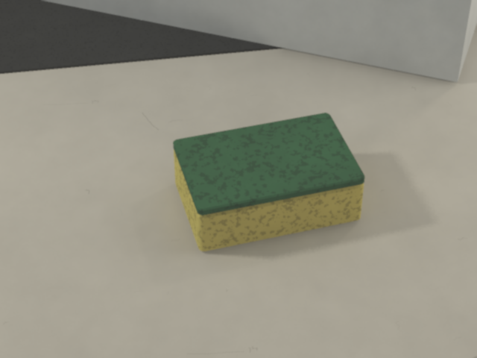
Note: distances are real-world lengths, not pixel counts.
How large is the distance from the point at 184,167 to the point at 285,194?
0.071m

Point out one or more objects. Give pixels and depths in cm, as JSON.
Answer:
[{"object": "sponge", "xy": [267, 180], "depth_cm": 67.3}]

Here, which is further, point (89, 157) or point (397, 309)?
point (89, 157)

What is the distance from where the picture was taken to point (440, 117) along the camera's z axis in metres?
0.787

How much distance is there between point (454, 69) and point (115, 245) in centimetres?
31.0

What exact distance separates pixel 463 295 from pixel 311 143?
0.144 metres

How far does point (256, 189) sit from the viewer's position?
667mm

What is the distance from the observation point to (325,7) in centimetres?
81.5

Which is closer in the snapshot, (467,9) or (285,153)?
(285,153)

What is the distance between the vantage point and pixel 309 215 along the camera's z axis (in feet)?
2.242

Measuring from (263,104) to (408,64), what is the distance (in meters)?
0.123

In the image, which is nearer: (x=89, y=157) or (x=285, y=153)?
(x=285, y=153)

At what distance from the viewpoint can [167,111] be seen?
79.3 cm

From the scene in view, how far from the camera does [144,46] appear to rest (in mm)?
855

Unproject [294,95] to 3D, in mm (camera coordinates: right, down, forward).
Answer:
(44, -66, 809)

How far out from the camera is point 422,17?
79.1 cm

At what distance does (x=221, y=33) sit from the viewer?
2.840ft

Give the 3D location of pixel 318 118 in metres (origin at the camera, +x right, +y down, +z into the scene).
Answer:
(0.056, -0.042, 0.722)
